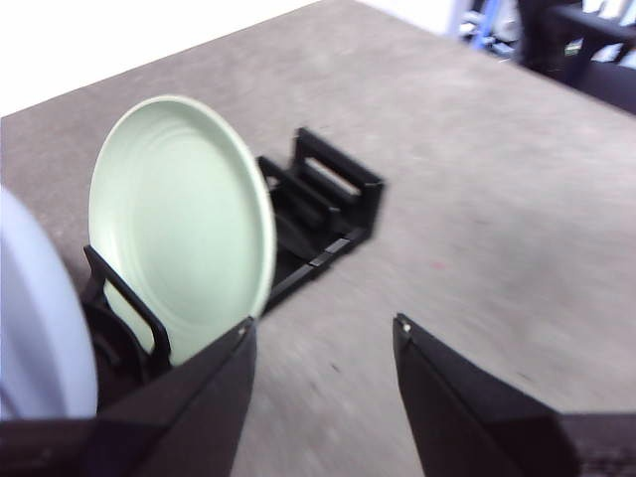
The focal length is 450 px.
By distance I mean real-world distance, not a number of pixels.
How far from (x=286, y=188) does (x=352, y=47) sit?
1.440 ft

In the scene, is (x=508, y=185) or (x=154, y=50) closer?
(x=508, y=185)

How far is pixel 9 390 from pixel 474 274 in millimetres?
410

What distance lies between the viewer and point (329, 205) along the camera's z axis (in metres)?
0.402

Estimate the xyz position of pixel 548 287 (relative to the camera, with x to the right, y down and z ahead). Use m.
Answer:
(0.223, 0.049, 0.456)

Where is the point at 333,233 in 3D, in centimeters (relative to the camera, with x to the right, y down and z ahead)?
(0.7, -0.6, 41.5)

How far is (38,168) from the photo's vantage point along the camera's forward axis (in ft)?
1.676

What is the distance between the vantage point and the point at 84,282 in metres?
0.419

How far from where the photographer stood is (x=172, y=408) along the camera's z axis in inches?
3.18

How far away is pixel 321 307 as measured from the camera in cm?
41.9

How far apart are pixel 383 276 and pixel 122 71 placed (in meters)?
0.497

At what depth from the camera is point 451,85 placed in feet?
2.327

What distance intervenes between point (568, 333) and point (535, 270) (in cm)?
7.3

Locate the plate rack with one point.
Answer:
(328, 194)

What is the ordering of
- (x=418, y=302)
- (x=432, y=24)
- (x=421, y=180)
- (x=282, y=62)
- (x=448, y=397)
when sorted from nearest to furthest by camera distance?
1. (x=448, y=397)
2. (x=418, y=302)
3. (x=421, y=180)
4. (x=282, y=62)
5. (x=432, y=24)

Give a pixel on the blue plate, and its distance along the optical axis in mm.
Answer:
[35,318], 209 mm

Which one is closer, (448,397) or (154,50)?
(448,397)

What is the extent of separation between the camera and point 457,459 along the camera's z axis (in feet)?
0.287

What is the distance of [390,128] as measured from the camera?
0.620m
